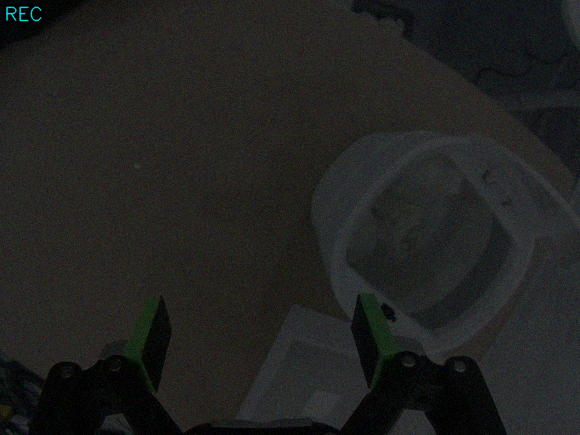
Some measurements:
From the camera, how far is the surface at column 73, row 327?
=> Approximately 34.3 cm
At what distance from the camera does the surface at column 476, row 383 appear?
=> Approximately 8.0 cm
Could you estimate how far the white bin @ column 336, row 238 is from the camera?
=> Approximately 17.5 cm
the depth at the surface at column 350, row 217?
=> Approximately 17.1 cm
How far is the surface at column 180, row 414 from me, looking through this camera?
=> Approximately 38.5 cm
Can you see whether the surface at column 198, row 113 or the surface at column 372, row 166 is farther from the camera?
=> The surface at column 198, row 113
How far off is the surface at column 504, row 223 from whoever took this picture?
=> Approximately 18.1 cm
